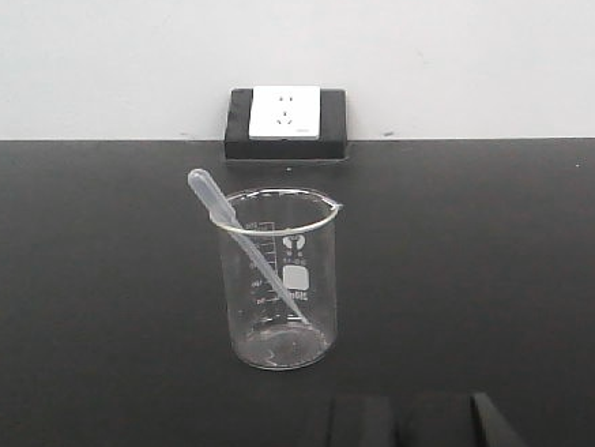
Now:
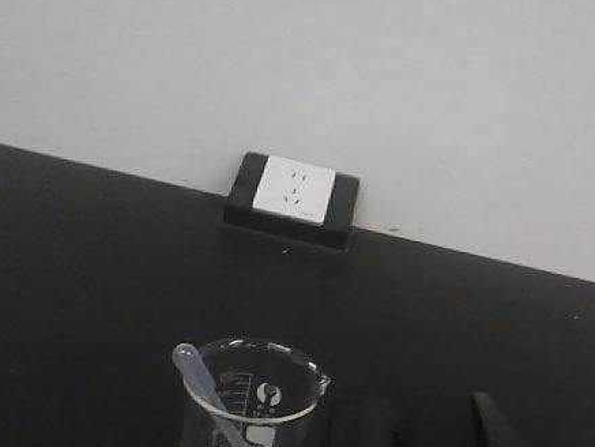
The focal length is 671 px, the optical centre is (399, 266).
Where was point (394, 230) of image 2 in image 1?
[388, 135]
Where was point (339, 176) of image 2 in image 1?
[324, 91]
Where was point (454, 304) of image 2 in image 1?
[459, 178]
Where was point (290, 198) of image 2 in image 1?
[282, 120]
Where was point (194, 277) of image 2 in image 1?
hidden
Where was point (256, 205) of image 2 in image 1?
[252, 134]
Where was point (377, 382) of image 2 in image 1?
[398, 244]
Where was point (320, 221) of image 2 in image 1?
[316, 134]
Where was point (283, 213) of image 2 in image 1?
[280, 135]
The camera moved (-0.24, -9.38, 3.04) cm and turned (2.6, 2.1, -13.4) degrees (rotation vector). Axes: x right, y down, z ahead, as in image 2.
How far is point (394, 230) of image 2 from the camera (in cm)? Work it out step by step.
In image 1: (388, 135)
Lens distortion: small
Corrected for the turn = (388, 135) rotated by (-2.6, -2.1, 13.4) degrees = (391, 164)
Disparity in y = 164 − 230 = -66 px
Pixels from centre = 164 − 266 = -102 px
Depth = (focal length × move down − pixels from centre × move ahead) ÷ disparity = (671 × (-9.38) − (-102) × 3.04) ÷ (-66) = (-6293.98 − (-310.08)) ÷ (-66) = -5983.9 ÷ (-66) = 90.7 cm
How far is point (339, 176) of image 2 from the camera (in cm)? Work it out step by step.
In image 1: (324, 91)
Lens distortion: small
Corrected for the turn = (324, 91) rotated by (-2.6, -2.1, 13.4) degrees = (339, 107)
Disparity in y = 107 − 176 = -69 px
Pixels from centre = 107 − 266 = -159 px
Depth = (focal length × move down − pixels from centre × move ahead) ÷ disparity = (671 × (-9.38) − (-159) × 3.04) ÷ (-69) = (-6293.98 − (-483.36)) ÷ (-69) = -5810.62 ÷ (-69) = 84.2 cm
